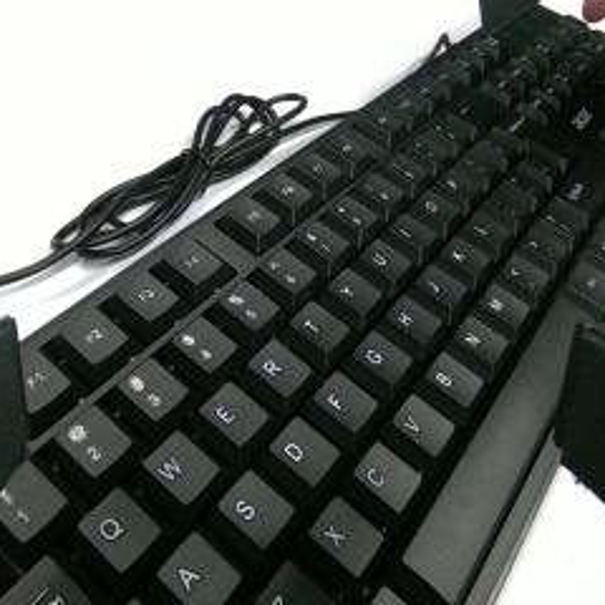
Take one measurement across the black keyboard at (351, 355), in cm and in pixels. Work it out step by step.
Physical span ~ 12.8 cm
Opposite edges: (143, 259), (550, 448)
Apparent span = sqrt((550 - 143)**2 + (448 - 259)**2) = 449 px
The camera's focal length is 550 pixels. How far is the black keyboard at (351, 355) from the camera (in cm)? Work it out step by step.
Distance from the camera = focal length * physical span / apparent span = 550 * 12.8 / 449 = 15.7 cm
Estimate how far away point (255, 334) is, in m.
0.153
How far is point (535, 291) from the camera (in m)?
0.180
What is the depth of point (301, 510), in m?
0.128
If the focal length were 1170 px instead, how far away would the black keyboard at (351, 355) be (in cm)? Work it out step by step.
Distance from the camera = focal length * physical span / apparent span = 1170 * 12.8 / 449 = 33.4 cm
